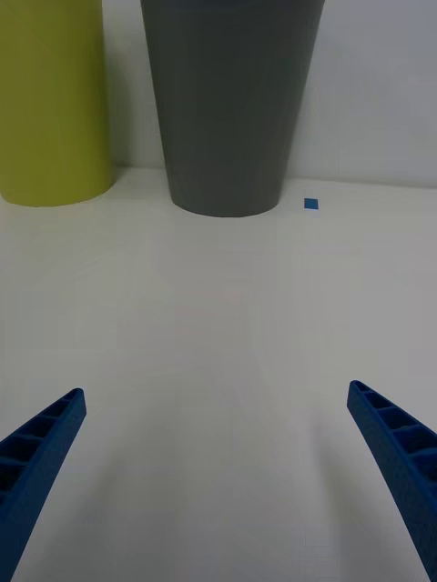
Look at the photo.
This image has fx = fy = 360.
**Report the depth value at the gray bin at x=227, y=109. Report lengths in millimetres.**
Around 376 millimetres

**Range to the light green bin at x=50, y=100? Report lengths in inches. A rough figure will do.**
Around 16 inches

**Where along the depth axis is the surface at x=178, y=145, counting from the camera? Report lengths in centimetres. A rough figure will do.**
Around 42 centimetres

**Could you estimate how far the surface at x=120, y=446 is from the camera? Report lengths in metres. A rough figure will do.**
Around 0.20 metres

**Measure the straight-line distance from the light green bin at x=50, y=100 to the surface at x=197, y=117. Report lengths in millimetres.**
Around 172 millimetres

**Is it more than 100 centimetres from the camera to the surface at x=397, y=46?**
No

